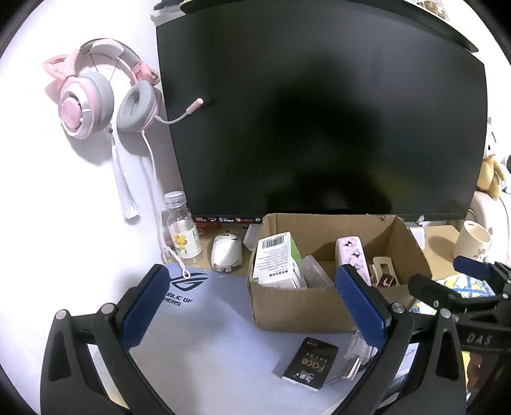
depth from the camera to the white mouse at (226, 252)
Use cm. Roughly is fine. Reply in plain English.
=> From where the picture was taken, the white mouse at (226, 252) is about 36 centimetres away.
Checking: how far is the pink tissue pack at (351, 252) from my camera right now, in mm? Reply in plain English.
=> The pink tissue pack at (351, 252) appears at a camera distance of 260 millimetres.
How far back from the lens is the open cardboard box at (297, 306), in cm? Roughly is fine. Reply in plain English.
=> The camera sees the open cardboard box at (297, 306) at a depth of 19 centimetres.
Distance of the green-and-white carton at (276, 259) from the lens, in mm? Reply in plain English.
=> The range from the camera to the green-and-white carton at (276, 259) is 218 millimetres.
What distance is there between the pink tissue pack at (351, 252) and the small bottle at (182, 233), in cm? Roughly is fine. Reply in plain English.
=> Straight-line distance, the pink tissue pack at (351, 252) to the small bottle at (182, 233): 29 centimetres.
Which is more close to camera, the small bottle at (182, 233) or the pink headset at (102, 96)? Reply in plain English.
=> Weighing the small bottle at (182, 233) against the pink headset at (102, 96) for camera distance, the nearer is the pink headset.
